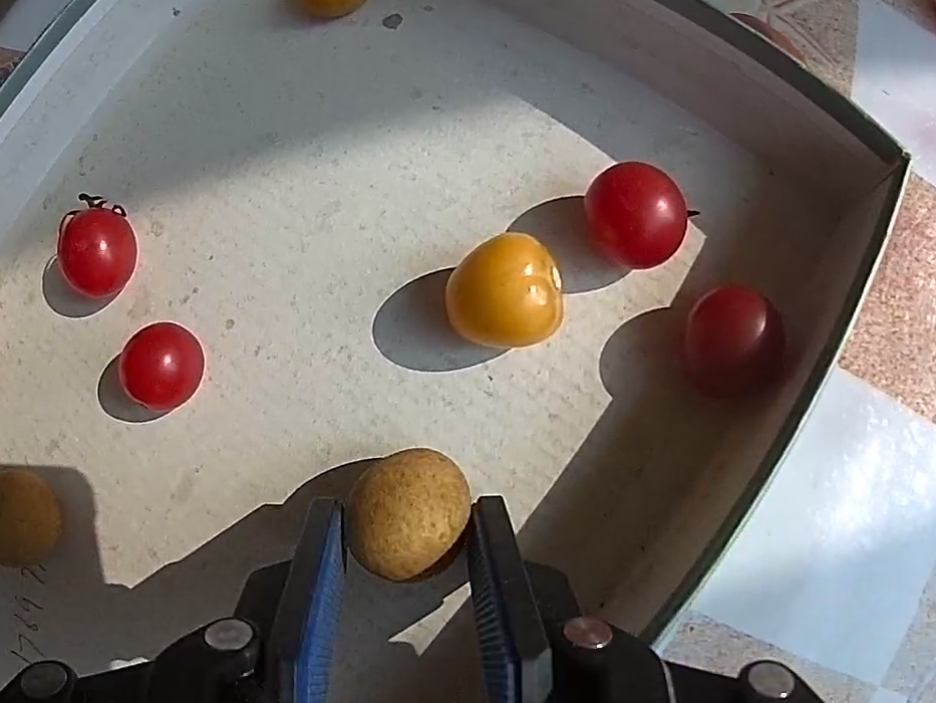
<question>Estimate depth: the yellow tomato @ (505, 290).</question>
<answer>approx. 115 mm</answer>
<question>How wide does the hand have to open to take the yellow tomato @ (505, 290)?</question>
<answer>approx. 23 mm</answer>
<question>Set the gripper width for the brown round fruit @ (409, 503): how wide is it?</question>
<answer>approx. 22 mm</answer>
